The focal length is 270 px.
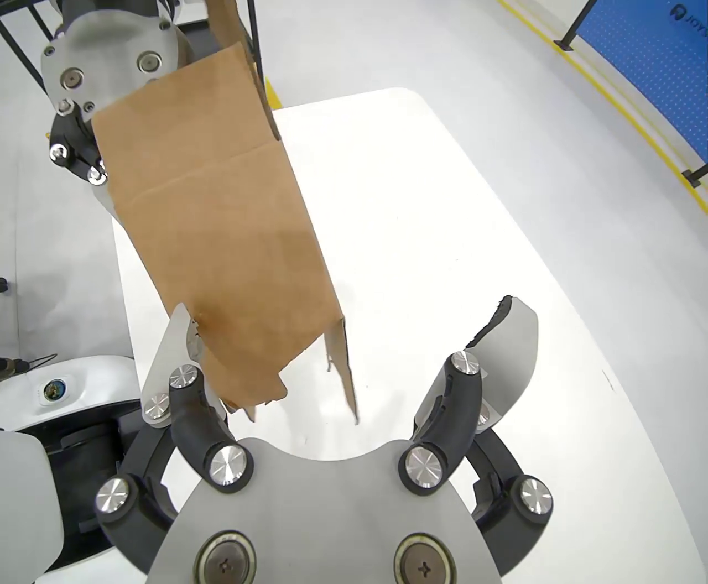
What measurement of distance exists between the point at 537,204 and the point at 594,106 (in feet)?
3.87

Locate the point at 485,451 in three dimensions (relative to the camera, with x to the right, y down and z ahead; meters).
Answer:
(0.047, 0.048, 0.078)

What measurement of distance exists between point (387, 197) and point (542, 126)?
6.118 feet

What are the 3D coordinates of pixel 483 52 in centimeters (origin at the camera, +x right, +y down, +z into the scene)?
(109.9, -172.2, 172.9)

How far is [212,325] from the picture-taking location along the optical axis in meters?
0.13

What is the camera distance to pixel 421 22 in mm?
1796

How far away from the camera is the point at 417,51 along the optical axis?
65.82 inches

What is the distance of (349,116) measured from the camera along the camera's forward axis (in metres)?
0.48

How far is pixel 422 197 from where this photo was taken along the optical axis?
43.0 centimetres

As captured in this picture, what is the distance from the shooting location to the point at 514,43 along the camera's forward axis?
180.2cm

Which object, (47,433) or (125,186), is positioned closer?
(125,186)

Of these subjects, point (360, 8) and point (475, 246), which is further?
point (360, 8)

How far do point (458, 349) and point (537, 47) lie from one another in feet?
9.42

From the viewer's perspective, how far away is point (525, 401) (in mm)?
335

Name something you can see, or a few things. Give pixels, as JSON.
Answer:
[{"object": "blue panel", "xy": [646, 67]}]

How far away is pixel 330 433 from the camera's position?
313 millimetres

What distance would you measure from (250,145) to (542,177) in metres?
1.85
